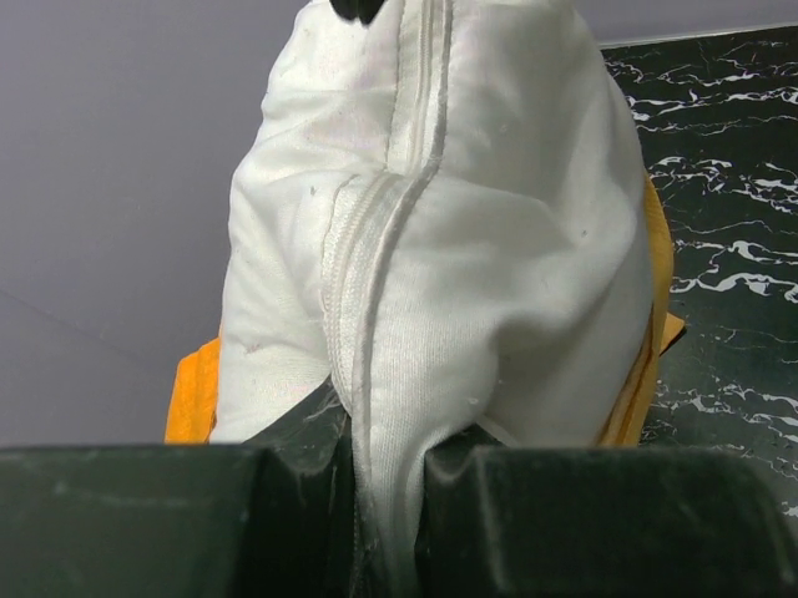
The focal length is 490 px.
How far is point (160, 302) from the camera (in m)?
0.664
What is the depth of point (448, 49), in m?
0.130
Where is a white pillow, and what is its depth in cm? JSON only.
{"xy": [439, 239], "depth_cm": 9.7}
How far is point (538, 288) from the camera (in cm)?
11.2
